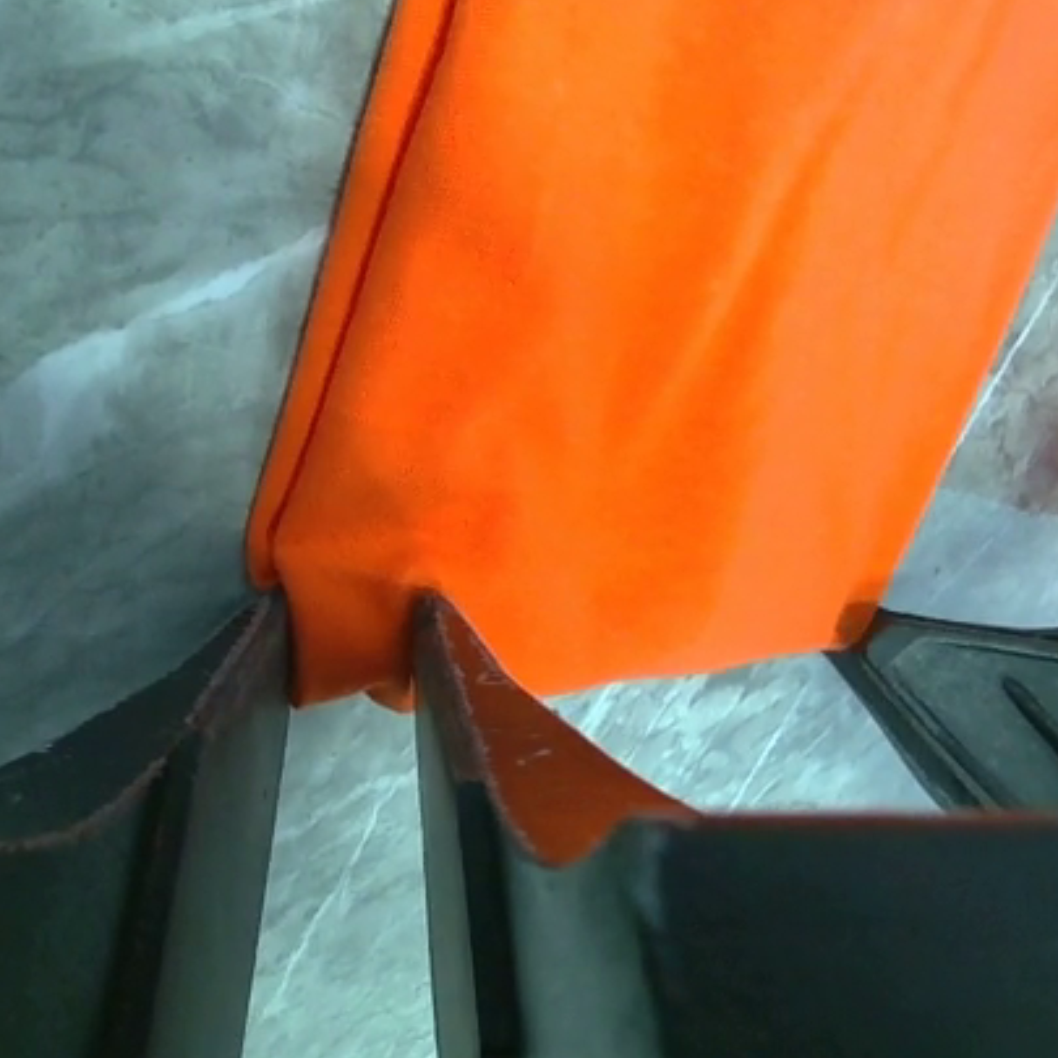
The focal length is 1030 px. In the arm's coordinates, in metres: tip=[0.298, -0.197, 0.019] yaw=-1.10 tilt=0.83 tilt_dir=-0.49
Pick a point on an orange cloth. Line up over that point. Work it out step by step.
Orange cloth: pixel (724, 131)
Where the gripper would land: (336, 606)
Gap right in the image ≈ 0.082 m
Gap up in the image ≈ 0.062 m
Image right, in the arm's axes = (cos(yaw), sin(yaw)) = (cos(-1.10), sin(-1.10)) = (0.454, -0.891)
Image up, in the arm's axes = (-sin(yaw), cos(yaw)) = (0.891, 0.454)
Move = gap right × image right + gap up × image up = 0.082 × (0.454, -0.891) + 0.062 × (0.891, 0.454) = (0.092, -0.045) m
Target = tip + move = (0.298, -0.197) + (0.092, -0.045) = (0.390, -0.242) m
Length of the move = √(0.092² + (-0.045)²) = 0.102 m
Already lined up (within 0.02 m)? 0.102 ≥ 0.02, so no
